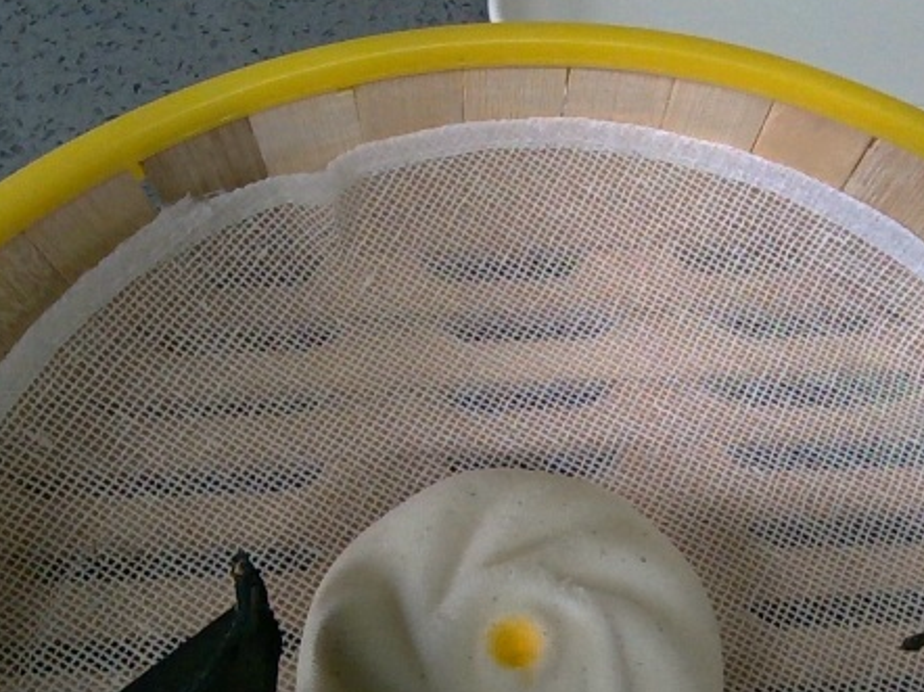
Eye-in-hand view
The distance from the camera to the small white bun at x=511, y=655 is 9cm.
